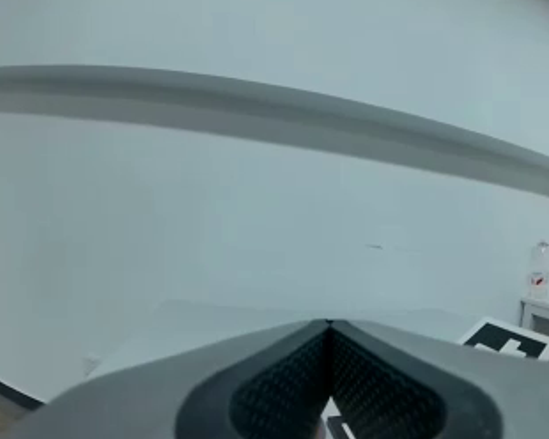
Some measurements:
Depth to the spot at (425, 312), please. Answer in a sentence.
The depth is 90.6 centimeters.

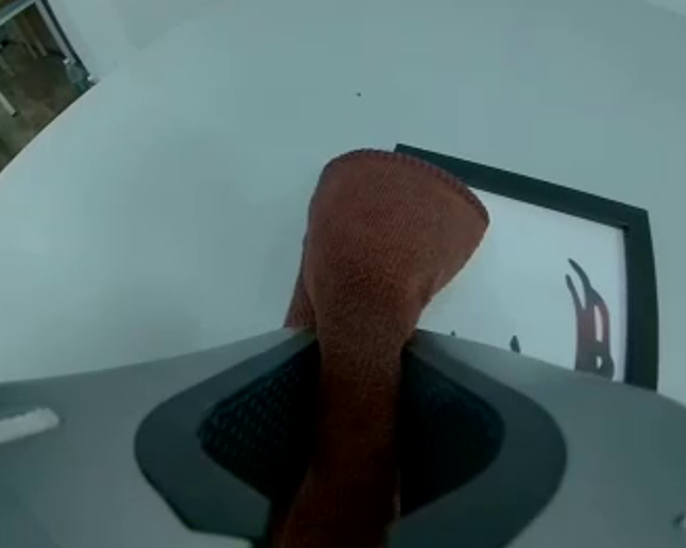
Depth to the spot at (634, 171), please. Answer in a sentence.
The depth is 15.0 centimeters.

